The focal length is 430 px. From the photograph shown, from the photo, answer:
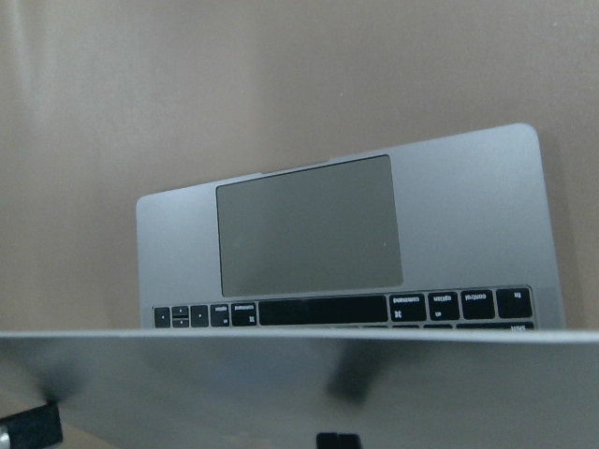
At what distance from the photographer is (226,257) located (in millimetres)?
327

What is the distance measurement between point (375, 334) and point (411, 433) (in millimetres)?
70

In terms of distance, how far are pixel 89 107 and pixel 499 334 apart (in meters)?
0.426

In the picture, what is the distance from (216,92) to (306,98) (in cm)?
8.2

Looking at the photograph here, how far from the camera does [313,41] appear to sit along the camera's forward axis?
1.040ft

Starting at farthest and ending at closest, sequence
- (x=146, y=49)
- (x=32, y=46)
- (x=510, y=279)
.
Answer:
(x=32, y=46) > (x=146, y=49) > (x=510, y=279)

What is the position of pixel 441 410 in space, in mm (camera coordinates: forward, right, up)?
(130, 42, -56)

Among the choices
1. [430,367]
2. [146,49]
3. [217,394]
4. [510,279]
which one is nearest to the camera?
[430,367]

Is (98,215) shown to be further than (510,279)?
Yes

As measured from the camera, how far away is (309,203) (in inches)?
11.85

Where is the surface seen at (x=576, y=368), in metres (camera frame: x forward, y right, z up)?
(0.095, 0.061, -0.032)

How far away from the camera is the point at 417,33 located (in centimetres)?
28.5

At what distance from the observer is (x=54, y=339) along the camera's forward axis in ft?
0.496

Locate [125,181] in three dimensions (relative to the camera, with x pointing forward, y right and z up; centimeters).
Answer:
(38.8, -15.7, 3.7)

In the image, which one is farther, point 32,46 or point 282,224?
point 32,46

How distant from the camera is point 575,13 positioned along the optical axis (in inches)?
9.70

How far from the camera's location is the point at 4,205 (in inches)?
18.17

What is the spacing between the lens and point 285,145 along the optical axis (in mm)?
321

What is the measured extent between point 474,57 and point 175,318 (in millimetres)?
284

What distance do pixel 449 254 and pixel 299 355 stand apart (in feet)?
0.545

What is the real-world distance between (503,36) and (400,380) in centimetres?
23.3

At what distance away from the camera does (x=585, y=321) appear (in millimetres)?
234
